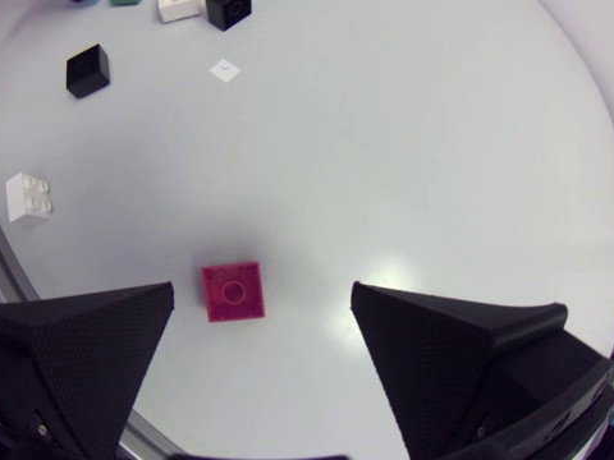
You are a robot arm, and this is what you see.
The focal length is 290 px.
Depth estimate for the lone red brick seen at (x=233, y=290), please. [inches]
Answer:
Approximately 6.4 inches.
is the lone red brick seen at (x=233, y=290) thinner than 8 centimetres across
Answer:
Yes.
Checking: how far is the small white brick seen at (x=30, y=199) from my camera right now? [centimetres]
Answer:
Estimated at 15.2 centimetres.
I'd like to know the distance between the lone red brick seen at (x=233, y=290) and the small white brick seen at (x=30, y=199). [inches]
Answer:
My estimate is 6.1 inches.
